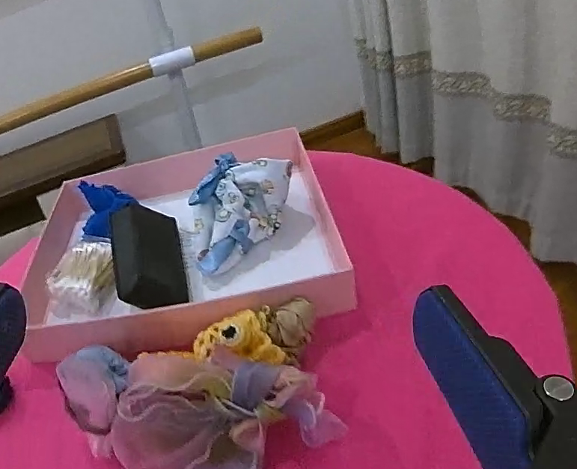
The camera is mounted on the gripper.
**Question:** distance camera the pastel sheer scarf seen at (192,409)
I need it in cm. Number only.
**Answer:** 27.0

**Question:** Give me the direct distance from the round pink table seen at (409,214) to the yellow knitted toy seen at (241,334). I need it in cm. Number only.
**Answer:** 21.7

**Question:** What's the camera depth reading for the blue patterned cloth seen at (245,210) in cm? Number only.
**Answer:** 42.1

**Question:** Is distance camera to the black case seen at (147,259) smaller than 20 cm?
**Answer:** No.

